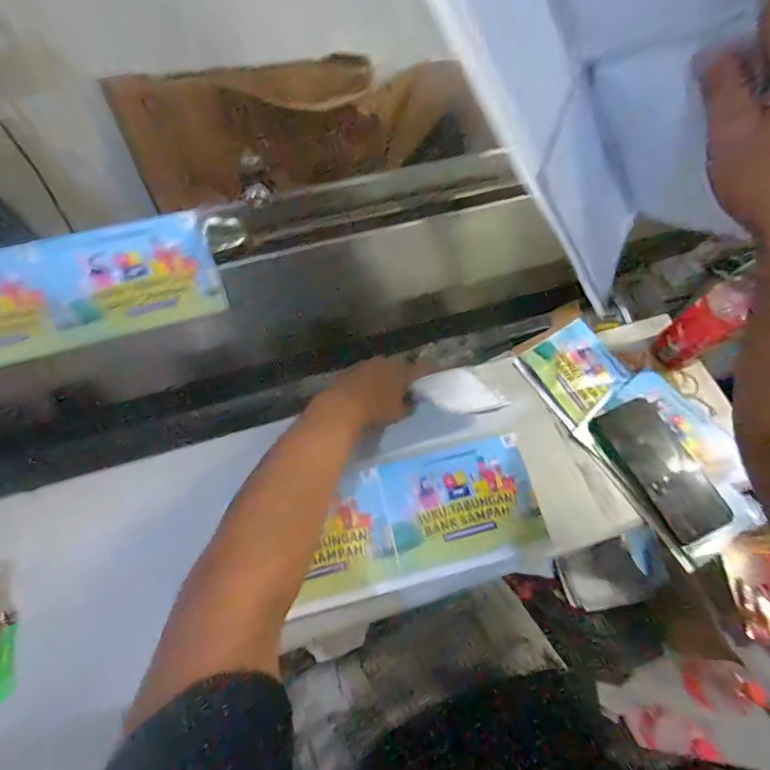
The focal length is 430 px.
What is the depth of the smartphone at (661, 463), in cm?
49.9
